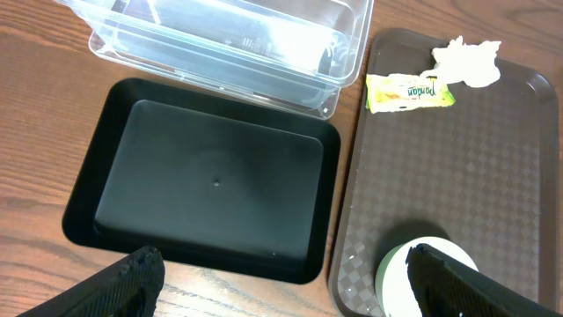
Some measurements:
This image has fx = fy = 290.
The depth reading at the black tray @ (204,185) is 34.2 centimeters.
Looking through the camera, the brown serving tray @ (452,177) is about 39.1 centimeters away.
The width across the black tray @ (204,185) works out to 19.6 centimeters.
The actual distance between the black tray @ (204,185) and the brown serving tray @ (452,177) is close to 33.1 centimeters.
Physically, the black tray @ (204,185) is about 27.7 centimeters in length.
